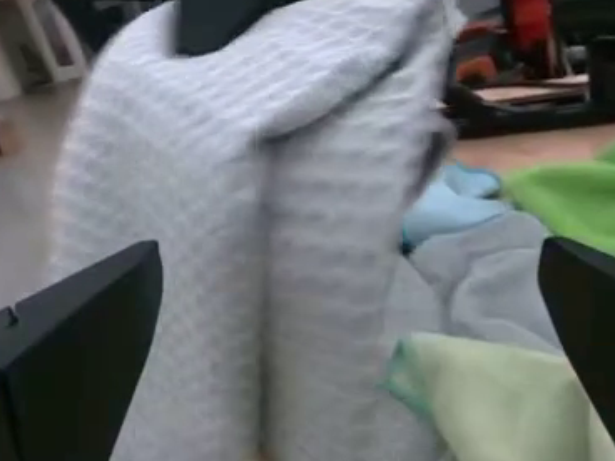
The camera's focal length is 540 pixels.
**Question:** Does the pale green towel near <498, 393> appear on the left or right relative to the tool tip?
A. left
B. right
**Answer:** B

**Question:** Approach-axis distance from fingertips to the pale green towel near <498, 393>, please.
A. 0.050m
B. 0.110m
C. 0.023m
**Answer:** B

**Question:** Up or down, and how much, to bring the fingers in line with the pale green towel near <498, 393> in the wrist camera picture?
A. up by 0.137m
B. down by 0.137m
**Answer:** B

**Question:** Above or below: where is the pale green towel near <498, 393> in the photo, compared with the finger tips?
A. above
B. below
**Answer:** B

